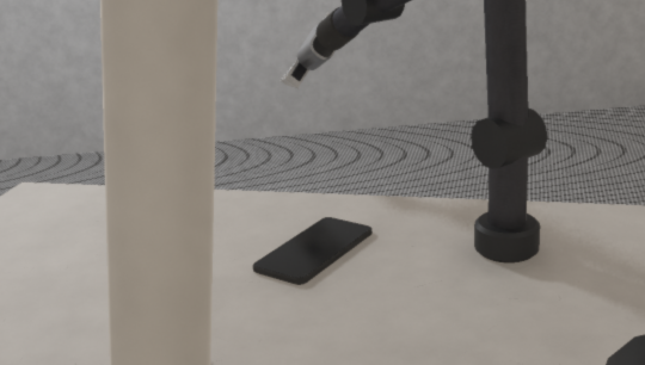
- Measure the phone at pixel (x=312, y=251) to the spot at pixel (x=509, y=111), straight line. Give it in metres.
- They're about 0.263 m apart.
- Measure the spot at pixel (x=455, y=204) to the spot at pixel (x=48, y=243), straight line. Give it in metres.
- They're about 0.498 m apart.
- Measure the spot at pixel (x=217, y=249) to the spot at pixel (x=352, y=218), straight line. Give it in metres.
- They're about 0.170 m apart.
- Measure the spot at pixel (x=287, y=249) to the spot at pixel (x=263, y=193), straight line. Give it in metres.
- They're about 0.193 m apart.
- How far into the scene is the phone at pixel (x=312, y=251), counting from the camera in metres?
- 0.884 m.
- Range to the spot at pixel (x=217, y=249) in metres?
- 0.921 m from the camera.
